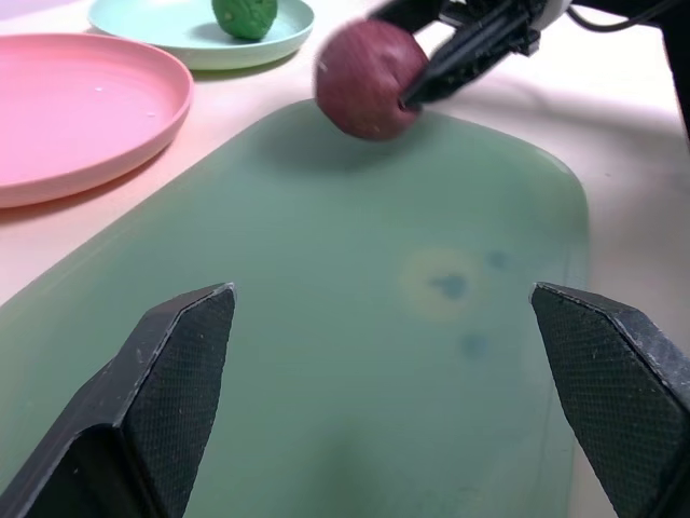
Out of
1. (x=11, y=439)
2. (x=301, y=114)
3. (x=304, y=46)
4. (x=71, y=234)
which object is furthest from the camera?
(x=304, y=46)

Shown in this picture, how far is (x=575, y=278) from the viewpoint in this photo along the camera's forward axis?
0.652ft

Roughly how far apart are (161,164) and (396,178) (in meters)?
0.135

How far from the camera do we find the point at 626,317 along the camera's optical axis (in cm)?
7.2

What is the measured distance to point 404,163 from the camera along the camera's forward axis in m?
0.254

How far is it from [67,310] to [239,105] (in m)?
0.191

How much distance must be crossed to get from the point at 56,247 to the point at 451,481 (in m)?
0.190

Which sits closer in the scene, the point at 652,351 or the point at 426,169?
the point at 652,351

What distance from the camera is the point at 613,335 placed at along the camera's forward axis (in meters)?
0.070

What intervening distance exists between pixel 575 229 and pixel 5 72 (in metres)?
0.383

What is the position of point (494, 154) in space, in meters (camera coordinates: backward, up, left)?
(-0.271, 0.068, -0.095)

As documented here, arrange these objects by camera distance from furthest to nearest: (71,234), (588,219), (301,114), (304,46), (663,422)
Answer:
(304,46) > (301,114) > (588,219) > (71,234) > (663,422)

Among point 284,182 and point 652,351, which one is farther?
point 284,182

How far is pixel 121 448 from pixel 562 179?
26.9cm

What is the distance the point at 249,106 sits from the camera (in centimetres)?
30.0

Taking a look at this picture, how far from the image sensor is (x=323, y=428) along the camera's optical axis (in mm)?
137

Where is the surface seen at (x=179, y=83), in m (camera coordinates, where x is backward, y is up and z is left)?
(-0.278, 0.117, 0.109)

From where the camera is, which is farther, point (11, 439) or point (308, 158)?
point (308, 158)

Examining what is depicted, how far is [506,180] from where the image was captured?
0.251 meters

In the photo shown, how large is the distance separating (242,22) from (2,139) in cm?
21.2

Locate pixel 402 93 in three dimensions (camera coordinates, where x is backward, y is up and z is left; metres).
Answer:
(-0.211, 0.083, -0.028)

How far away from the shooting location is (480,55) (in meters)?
0.211

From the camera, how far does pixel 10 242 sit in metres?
0.192
